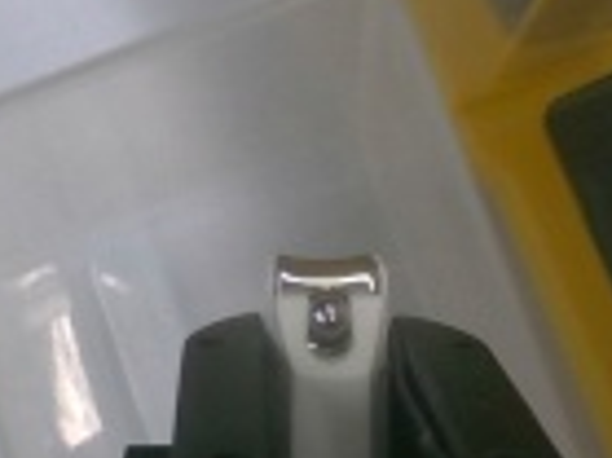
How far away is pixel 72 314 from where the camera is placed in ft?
0.69

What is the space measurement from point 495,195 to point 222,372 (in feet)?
0.43

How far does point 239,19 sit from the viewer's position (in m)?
0.13

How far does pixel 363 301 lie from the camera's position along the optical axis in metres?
0.08

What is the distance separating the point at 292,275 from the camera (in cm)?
8.5

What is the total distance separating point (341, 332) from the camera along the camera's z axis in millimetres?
84

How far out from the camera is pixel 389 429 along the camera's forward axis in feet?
0.28

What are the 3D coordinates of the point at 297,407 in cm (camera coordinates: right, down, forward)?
(-0.1, 1.6, 8.3)

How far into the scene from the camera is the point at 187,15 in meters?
0.23

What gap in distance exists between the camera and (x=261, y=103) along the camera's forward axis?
6.32 inches

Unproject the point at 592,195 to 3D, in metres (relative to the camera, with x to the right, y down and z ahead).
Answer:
(0.059, -0.006, 0.204)

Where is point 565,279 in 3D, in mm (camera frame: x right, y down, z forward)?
(53, 11, 202)

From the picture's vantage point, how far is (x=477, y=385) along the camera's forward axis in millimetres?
81
